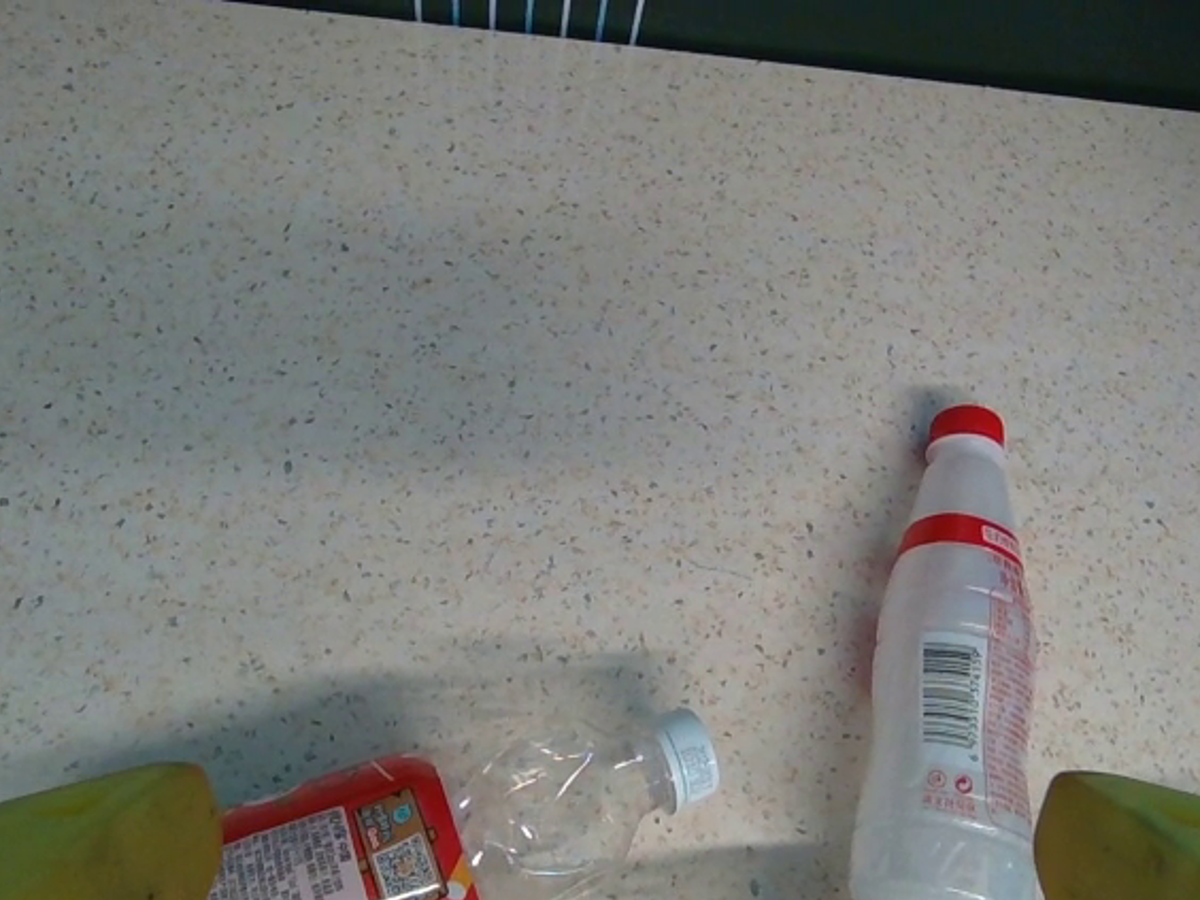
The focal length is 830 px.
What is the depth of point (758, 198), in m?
0.406
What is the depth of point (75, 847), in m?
0.072
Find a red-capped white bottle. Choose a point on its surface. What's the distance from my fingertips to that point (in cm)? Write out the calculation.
Where the fingertips would meet: pixel (623, 813), depth ≈ 9.3 cm
Red-capped white bottle: pixel (941, 839), depth ≈ 25.0 cm
Ahead = object depth - fingertip depth = 25.0 - 9.3 = 15.7 cm
Right of the fingertips ≈ 9.9 cm
Down from the fingertips ≈ 6.6 cm
Distance = √(ahead² + right² + down²) = √(15.7² + 9.9² + 6.6²) = 19.7 cm
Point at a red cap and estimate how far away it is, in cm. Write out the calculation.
Location: (964, 420)
Edges: (933, 422), (1003, 426)
Size in the image = √((1003 - 933)² + (426 - 422)²) = 70 px
Real size ≈ 2.8 cm
Depth = focal length × real size / size in the image = 830 × 2.8 / 70 = 33.2 cm
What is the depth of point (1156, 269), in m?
0.434
